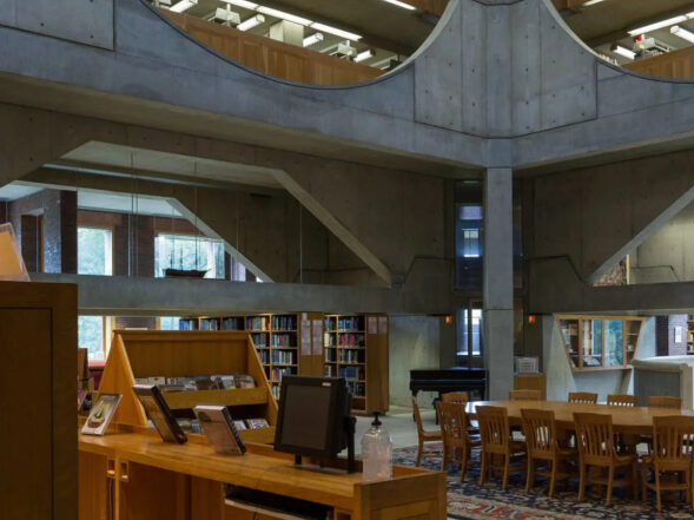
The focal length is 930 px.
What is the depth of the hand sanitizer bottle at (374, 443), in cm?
389.5
